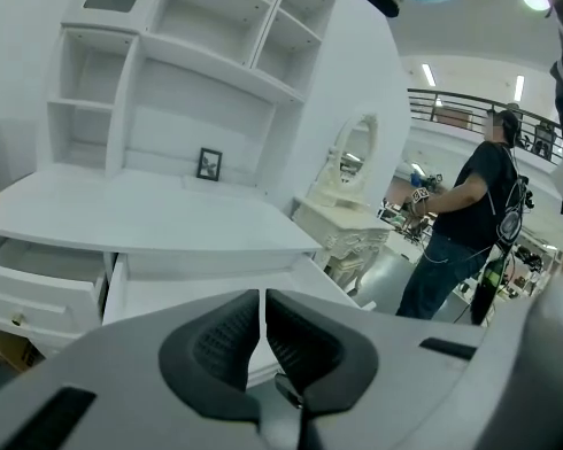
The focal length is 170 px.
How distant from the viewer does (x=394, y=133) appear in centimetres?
172.5

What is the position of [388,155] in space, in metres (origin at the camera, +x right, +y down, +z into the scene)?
(1.315, -0.805, 1.854)

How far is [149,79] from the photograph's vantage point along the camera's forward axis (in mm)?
483

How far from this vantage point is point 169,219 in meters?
0.413

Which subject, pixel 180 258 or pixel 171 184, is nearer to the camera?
pixel 180 258

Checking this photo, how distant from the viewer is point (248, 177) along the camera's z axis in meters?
0.998

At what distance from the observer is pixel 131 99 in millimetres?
440

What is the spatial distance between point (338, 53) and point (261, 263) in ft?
4.740

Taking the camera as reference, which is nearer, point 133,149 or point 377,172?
point 133,149

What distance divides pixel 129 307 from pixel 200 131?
0.802m

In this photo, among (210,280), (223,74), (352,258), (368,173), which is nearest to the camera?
(210,280)

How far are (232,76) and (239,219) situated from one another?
24.79 inches

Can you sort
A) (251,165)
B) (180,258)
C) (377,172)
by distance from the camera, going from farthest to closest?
1. (377,172)
2. (251,165)
3. (180,258)

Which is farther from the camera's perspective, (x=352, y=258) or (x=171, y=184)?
(x=352, y=258)

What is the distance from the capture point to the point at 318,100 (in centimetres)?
100.3

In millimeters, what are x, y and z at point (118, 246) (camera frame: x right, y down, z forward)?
(-311, 50, 256)

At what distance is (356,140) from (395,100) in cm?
78.5

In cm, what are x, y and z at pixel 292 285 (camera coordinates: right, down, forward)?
(3.9, 20.8, 59.2)

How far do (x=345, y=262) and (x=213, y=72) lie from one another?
1.535 meters

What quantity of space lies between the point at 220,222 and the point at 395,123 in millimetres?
2237

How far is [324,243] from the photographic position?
43.63 inches

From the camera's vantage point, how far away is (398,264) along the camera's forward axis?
3356 millimetres

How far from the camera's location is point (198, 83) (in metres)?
0.607
